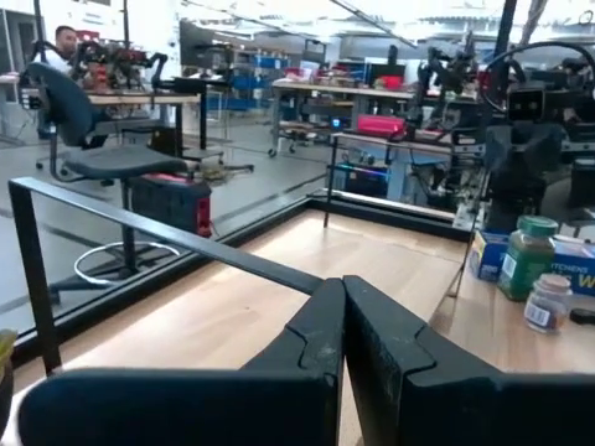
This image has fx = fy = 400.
> After a left-right mirror of this image, would the spice jar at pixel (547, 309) sit in the left or right half?
left
> Which side of the image centre has room free of the spice jar, left or right?
left
